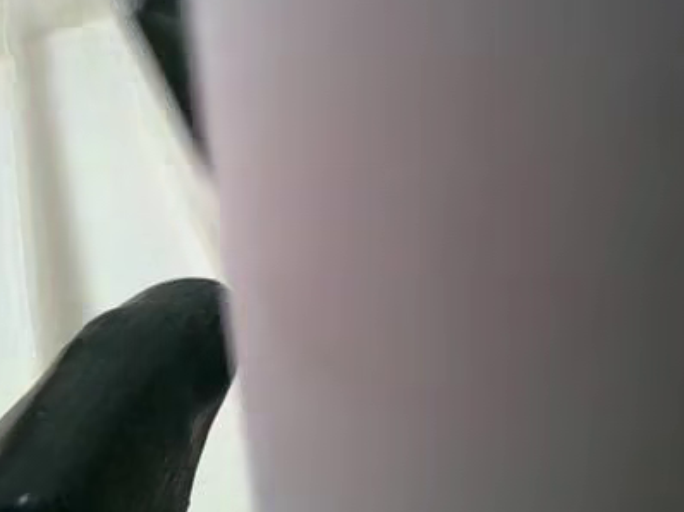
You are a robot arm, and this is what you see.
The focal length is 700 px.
<question>Is the spot at pixel x=171, y=464 set back farther from the camera than the spot at pixel x=636, y=155? Return JSON.</question>
<answer>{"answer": true}</answer>
<question>Estimate depth: the spot at pixel x=430, y=76. I need it in cm. Return JSON.</question>
<answer>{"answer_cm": 4.6}</answer>
<question>Range to the spot at pixel x=167, y=286? I need it in cm. Return JSON.</question>
<answer>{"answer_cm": 8.4}</answer>
<question>Estimate the camera's range to the spot at pixel x=473, y=411. I need it in cm. Return JSON.</question>
<answer>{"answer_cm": 5.6}</answer>
<question>Where along the depth axis is the spot at pixel x=171, y=334, counting from the camera? I need it in cm. Return JSON.</question>
<answer>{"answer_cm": 7.6}</answer>
